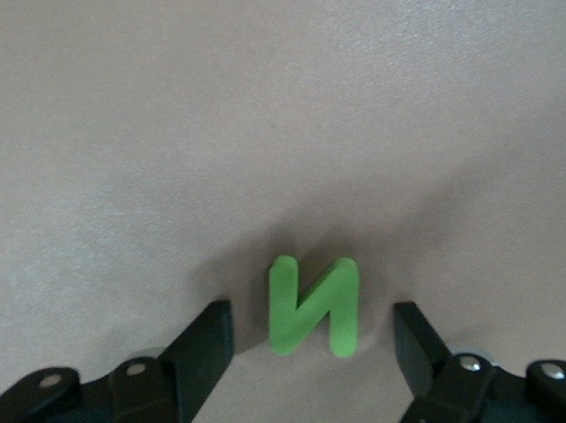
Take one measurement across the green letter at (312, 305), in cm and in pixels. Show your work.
True size ≈ 2.9 cm
Opposite edges: (269, 304), (356, 307)
Size in pixels = sqrt((356 - 269)^2 + (307 - 304)^2) = 87 px
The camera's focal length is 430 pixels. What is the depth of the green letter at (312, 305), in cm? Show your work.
Depth = focal length * true size / size in pixels = 430 * 2.9 / 87 = 14.3 cm
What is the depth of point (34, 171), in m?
0.146
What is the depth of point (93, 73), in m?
0.143
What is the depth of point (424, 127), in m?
0.143
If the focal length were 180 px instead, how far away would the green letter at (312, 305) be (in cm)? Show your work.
Depth = focal length * true size / size in pixels = 180 * 2.9 / 87 = 6.0 cm
